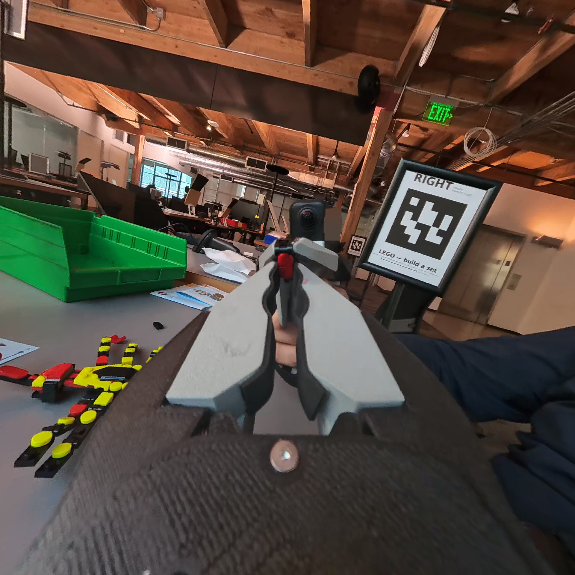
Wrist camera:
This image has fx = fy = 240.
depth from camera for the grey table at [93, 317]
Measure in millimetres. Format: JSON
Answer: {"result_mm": 312}
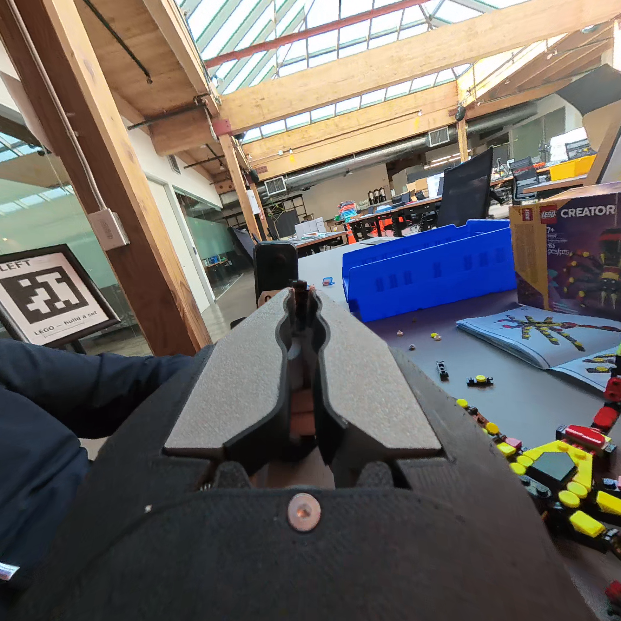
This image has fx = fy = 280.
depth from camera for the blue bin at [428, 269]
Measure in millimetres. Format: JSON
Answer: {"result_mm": 464}
